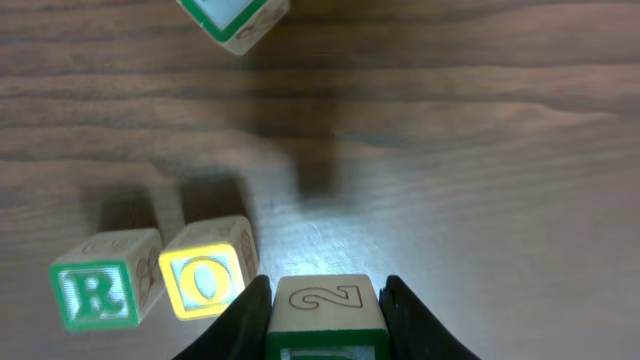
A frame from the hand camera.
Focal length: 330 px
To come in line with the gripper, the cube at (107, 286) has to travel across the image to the right.
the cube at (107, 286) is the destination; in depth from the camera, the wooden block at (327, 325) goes farther
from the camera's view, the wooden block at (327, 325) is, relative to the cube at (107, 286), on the right.
